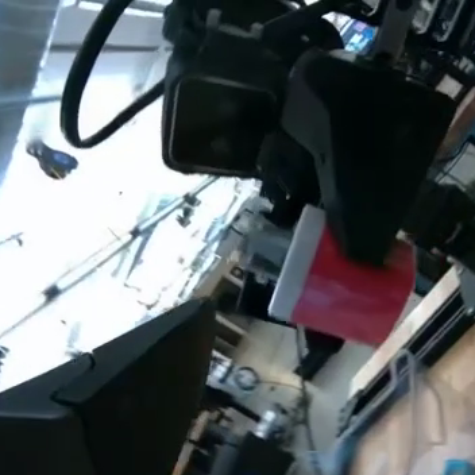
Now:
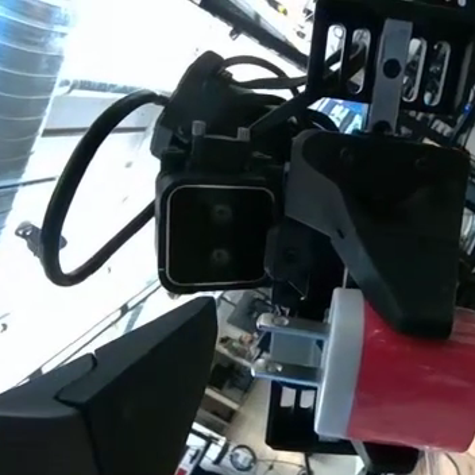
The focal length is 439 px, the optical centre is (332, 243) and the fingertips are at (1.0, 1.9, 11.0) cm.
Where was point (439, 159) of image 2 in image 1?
[425, 100]
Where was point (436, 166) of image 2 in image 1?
[420, 107]
